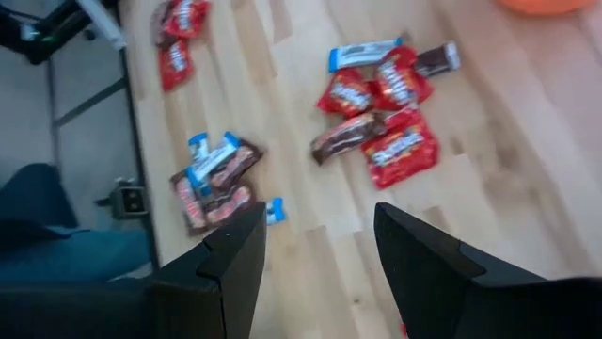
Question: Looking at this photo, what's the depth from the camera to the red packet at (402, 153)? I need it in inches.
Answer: 13.4 in from the camera.

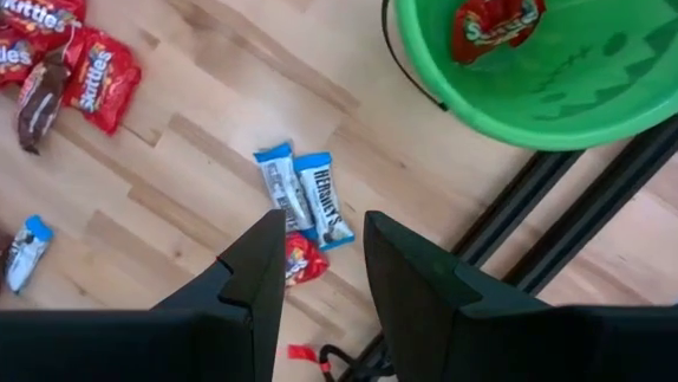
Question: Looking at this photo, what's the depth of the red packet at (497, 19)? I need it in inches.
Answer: 11.6 in from the camera.

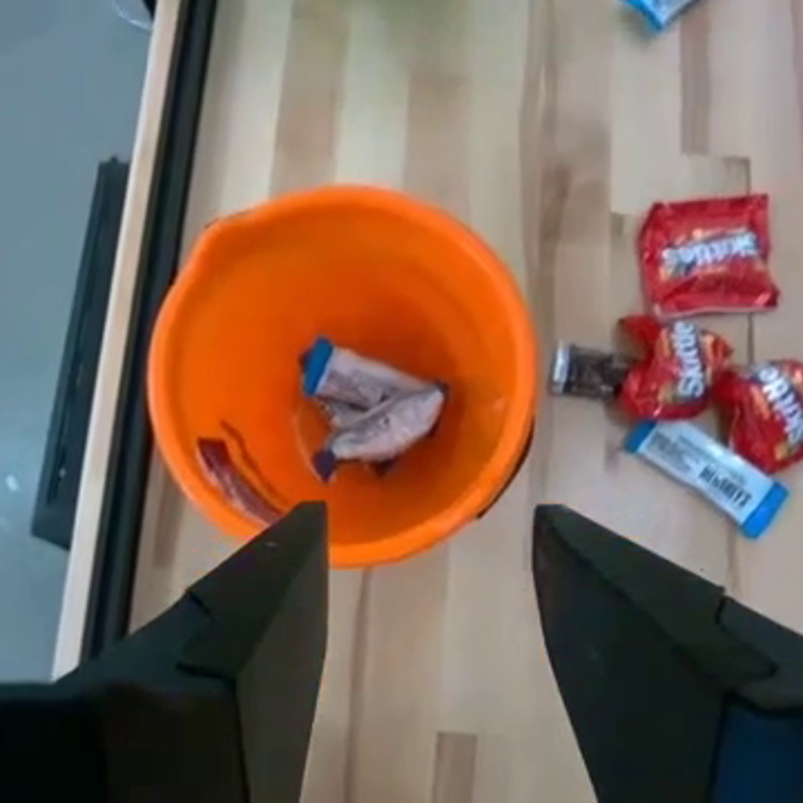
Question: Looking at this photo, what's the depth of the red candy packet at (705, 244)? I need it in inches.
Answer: 17.3 in from the camera.

